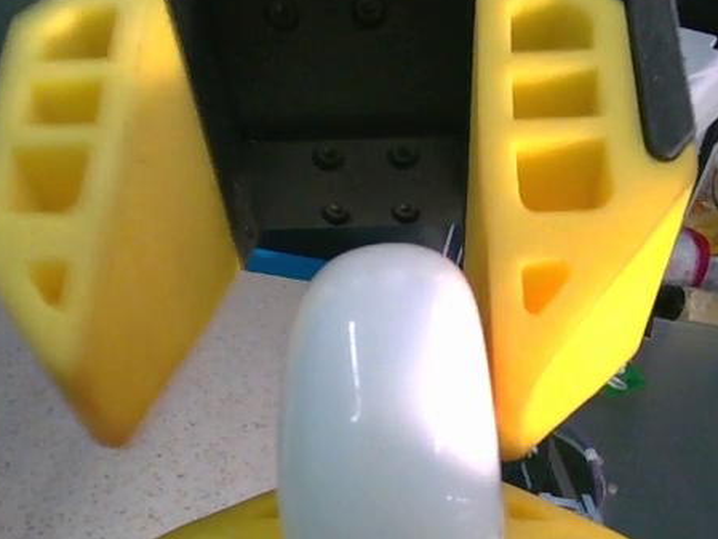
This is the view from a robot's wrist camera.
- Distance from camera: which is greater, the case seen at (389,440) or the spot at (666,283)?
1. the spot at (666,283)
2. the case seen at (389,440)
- 1.
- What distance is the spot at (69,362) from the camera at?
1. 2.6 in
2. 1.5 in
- 1.
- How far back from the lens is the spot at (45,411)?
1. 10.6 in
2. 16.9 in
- 2.
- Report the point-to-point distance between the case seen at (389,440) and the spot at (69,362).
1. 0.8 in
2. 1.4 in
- 2.
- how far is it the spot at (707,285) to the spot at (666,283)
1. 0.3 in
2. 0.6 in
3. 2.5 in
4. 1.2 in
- 3.
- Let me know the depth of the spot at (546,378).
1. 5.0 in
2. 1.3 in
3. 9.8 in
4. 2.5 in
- 4.
